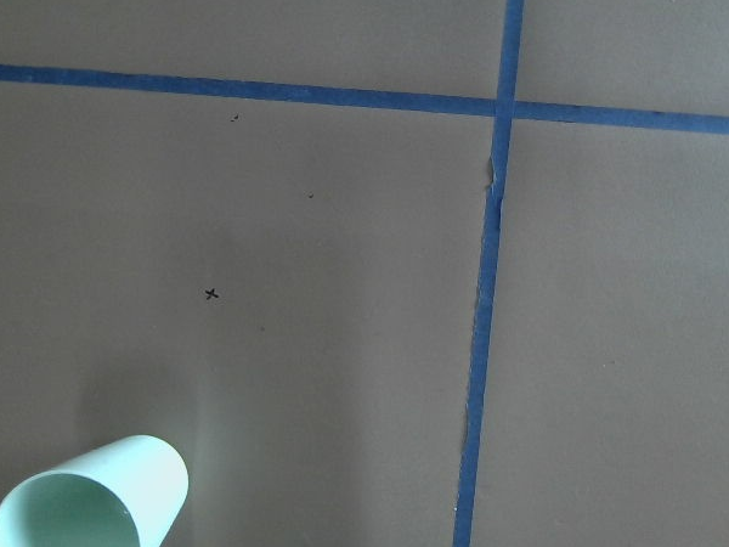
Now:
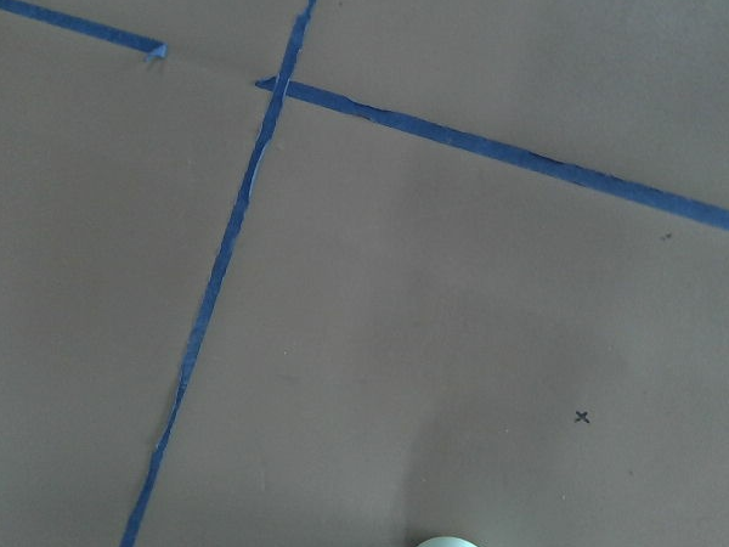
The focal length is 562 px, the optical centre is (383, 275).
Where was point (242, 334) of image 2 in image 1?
out of view
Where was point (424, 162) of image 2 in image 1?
[14, 103]
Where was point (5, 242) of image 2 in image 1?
out of view
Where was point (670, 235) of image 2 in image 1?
[237, 116]
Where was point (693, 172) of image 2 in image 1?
[240, 57]
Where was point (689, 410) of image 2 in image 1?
[292, 261]
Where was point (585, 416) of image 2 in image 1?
[213, 292]
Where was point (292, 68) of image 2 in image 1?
out of view
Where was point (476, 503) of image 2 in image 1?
[145, 400]
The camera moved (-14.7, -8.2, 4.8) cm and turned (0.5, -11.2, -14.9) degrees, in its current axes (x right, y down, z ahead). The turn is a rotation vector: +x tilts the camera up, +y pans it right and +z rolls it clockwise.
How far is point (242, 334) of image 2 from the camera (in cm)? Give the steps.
In image 1: out of view, so can't triangulate
Estimated depth: about 36.1 cm
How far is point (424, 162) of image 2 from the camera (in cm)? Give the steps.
In image 1: (14, 103)
Lens distortion: small
With the camera's turn undone = (14, 103) rotated by (-0.5, 11.2, 14.9) degrees = (203, 56)
Shift in x = 203 - 424 = -221 px
Pixels from centre = 203 - 383 = -180 px
Depth = (focal length * move right - pixels from centre * move ahead) / shift = (562 * (-14.7) - (-180) * 4.8) / (-221) = (-8261.4 - (-864)) / (-221) = -7397.4 / (-221) = 33.5 cm
